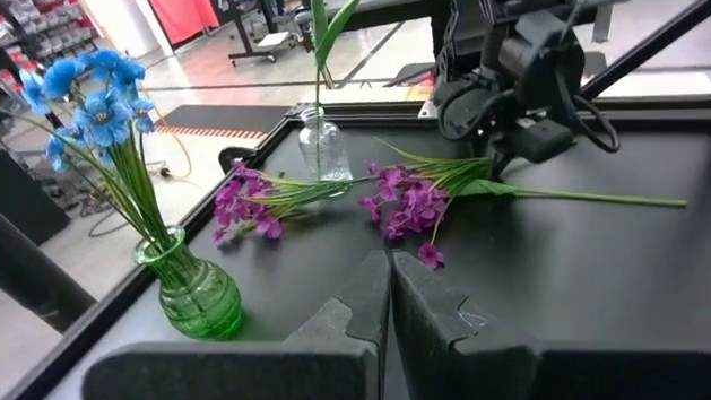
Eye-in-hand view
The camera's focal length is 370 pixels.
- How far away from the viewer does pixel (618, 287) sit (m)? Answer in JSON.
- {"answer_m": 0.349}
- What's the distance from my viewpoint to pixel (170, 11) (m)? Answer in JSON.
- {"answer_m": 4.966}
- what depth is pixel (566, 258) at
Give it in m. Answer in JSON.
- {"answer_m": 0.388}
